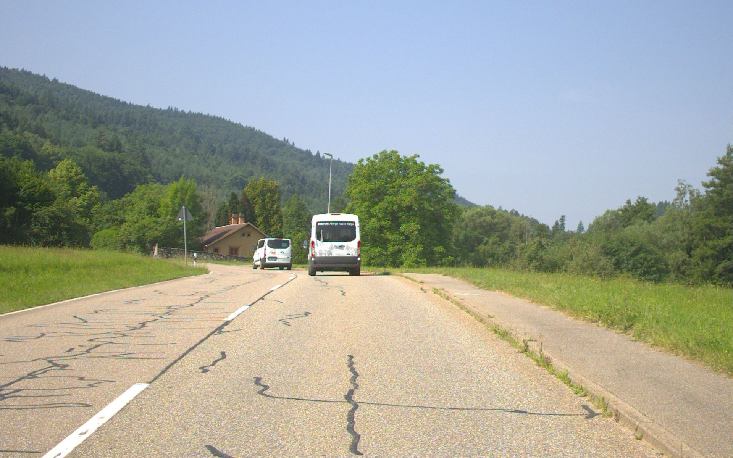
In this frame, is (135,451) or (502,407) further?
(502,407)

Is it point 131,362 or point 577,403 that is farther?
point 131,362

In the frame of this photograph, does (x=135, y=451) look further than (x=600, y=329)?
No

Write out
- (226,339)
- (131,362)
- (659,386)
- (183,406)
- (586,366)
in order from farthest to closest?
(226,339) > (131,362) > (586,366) > (659,386) > (183,406)

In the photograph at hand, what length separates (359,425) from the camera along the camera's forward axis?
9579 mm

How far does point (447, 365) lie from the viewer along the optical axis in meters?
13.4

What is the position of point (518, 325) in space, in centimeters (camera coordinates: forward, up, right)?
(1762, -135, 208)

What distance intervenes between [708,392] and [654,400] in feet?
3.01

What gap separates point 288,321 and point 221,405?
30.1 feet

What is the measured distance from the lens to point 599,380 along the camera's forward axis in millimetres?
11501

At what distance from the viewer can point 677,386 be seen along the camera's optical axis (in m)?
11.2

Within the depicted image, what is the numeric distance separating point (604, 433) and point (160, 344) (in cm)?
777

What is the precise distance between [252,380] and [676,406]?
155 inches

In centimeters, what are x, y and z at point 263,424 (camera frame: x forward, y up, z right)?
(946, -144, -73)

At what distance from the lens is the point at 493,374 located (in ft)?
41.4

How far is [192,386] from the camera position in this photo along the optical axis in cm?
1147

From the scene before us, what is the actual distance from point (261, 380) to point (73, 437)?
11.3 feet

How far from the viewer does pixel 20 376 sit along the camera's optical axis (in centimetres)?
1222

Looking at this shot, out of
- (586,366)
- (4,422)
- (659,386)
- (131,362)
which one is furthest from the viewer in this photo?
(131,362)

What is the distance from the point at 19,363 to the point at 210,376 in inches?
95.2

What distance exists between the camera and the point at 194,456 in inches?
323

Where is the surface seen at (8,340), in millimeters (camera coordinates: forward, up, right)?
(16167, -1428, -4395)

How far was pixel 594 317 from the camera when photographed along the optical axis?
18590mm
